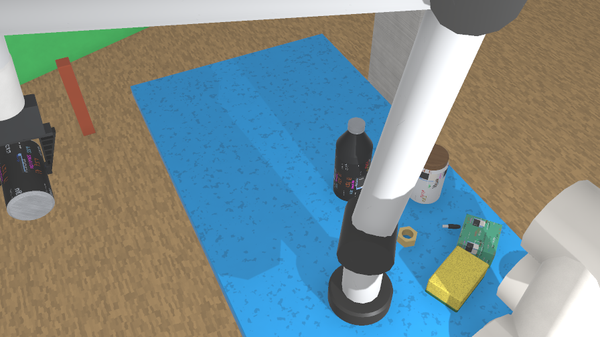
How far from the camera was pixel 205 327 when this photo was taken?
180.0 centimetres

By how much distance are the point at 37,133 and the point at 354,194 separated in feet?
1.816

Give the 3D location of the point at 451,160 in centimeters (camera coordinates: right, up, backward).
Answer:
(65.5, 3.6, -234.6)

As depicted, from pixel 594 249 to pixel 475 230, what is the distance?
1.290 feet

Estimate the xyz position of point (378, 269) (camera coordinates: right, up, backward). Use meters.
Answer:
(0.110, -0.141, -0.758)

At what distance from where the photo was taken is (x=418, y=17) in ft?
6.166

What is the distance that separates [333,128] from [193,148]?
307mm

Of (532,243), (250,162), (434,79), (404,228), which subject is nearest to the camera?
(434,79)

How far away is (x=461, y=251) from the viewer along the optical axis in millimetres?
923

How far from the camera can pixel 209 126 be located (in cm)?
120.0

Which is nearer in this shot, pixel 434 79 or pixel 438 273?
pixel 434 79

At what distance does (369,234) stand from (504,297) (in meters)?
0.188

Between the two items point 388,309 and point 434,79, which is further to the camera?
point 388,309

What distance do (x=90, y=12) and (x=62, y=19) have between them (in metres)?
0.037

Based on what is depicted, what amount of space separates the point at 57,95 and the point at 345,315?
227.2cm

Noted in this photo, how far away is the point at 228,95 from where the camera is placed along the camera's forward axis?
1277mm

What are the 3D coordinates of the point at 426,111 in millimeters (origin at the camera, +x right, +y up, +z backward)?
(131, 59, -564)

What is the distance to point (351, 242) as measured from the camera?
72.7 centimetres

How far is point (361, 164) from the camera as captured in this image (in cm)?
97.7

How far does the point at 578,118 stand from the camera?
2.537m

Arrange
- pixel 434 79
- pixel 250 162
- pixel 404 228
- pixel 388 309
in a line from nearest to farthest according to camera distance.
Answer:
pixel 434 79, pixel 388 309, pixel 404 228, pixel 250 162

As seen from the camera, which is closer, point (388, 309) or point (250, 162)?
point (388, 309)

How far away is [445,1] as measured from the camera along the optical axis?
0.462m
